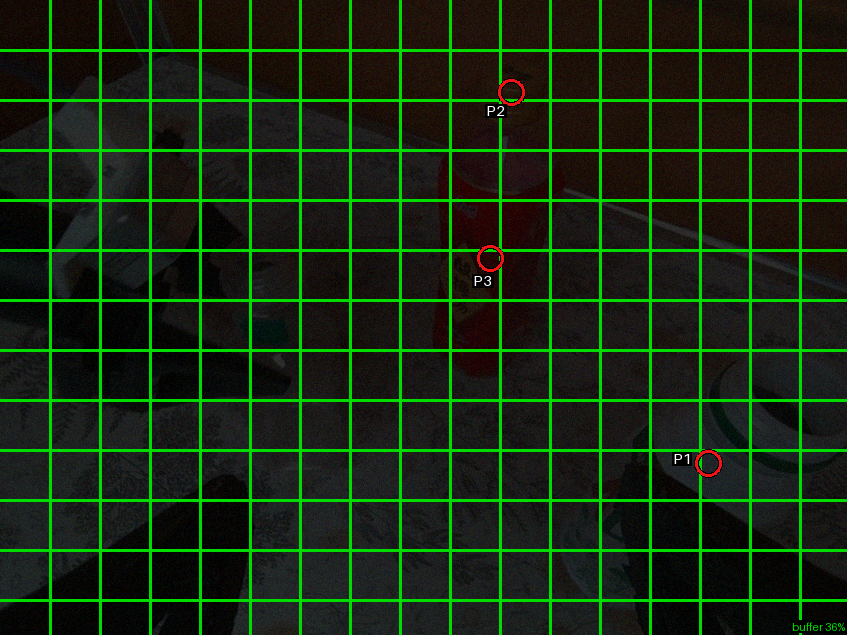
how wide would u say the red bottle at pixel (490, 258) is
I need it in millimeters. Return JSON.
{"value_mm": 63}
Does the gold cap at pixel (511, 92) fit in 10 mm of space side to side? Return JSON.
{"value": false}
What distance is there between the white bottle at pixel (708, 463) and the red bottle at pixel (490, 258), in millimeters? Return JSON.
{"value_mm": 154}
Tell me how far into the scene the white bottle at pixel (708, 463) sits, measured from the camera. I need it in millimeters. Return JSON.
{"value_mm": 178}
